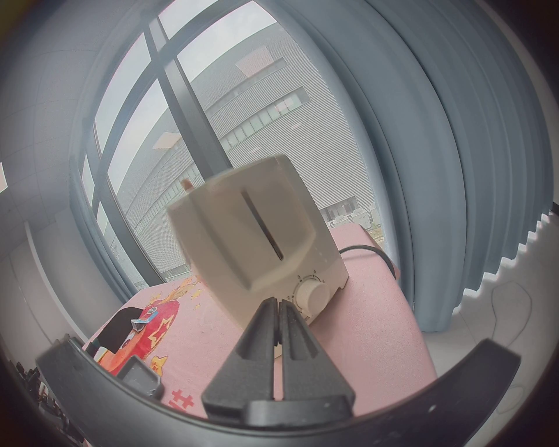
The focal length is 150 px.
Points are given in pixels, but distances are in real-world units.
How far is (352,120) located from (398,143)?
12.7 centimetres

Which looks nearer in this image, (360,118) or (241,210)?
(241,210)

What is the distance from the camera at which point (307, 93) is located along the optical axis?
463mm

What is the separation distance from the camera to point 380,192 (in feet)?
1.20

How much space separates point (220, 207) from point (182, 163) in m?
0.92

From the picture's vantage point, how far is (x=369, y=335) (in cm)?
9.5

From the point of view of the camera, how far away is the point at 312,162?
580mm

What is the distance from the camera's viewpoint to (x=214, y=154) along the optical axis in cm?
61.4

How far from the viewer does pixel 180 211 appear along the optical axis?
3.44 inches

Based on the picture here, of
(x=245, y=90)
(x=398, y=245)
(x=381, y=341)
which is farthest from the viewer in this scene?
(x=245, y=90)

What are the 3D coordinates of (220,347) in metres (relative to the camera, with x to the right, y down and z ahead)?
(-0.072, 0.153, 0.147)

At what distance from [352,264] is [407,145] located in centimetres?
32.9

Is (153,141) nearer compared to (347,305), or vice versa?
(347,305)

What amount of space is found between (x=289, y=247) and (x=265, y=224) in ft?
0.09

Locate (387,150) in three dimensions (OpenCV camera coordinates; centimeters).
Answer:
(28.0, -19.0, 31.3)

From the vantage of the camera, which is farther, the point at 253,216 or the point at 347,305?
the point at 347,305

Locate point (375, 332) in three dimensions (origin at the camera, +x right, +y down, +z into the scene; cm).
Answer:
(8.0, 8.9, 9.4)

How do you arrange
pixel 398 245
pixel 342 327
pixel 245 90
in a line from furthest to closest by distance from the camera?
pixel 245 90 > pixel 398 245 > pixel 342 327

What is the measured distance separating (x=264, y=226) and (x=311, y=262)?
0.174ft

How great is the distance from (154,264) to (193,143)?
1.49m

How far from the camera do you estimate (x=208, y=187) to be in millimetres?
97

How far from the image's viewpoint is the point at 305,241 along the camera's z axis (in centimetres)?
13.4

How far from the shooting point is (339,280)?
0.502 ft
